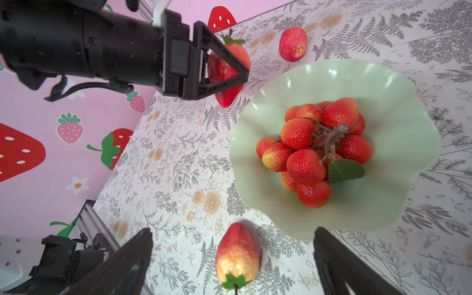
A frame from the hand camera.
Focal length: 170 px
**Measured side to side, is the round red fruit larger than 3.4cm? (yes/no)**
yes

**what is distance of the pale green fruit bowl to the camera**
19.6cm

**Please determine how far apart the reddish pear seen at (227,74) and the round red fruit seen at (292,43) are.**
21.9cm

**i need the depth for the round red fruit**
32.0cm

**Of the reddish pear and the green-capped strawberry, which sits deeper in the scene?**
the green-capped strawberry

